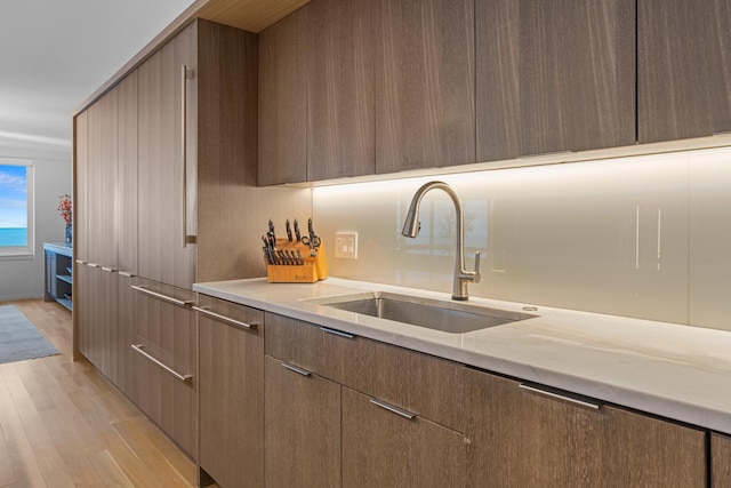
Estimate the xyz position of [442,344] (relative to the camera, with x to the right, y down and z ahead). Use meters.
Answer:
(0.17, 0.22, 1.10)

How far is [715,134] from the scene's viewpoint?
3.29 feet

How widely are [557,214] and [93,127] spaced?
11.3ft

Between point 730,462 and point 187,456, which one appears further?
point 187,456

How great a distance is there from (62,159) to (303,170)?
24.4 ft

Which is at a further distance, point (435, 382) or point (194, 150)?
point (194, 150)

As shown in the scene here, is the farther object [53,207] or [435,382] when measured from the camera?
[53,207]

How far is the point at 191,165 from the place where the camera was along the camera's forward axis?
2.27m

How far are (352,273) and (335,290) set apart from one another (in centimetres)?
36

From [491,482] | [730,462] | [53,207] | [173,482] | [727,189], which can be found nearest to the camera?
[730,462]

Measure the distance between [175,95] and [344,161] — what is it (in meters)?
1.09

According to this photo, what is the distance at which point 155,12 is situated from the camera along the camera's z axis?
9.13ft

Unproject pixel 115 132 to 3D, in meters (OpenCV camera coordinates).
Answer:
(-1.62, -0.72, 3.19)

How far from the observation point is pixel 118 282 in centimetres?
317

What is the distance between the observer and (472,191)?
1.82 m

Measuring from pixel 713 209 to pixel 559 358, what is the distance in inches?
26.0

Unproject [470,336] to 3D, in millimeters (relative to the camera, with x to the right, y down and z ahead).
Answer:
(244, 216, 1151)

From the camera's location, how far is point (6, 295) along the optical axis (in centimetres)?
748

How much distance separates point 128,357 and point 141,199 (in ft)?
3.27

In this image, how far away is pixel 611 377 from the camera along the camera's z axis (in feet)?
2.79

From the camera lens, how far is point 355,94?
6.00 ft

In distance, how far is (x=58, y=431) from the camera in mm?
2762

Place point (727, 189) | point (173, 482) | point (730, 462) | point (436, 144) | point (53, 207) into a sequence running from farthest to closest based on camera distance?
1. point (53, 207)
2. point (173, 482)
3. point (436, 144)
4. point (727, 189)
5. point (730, 462)
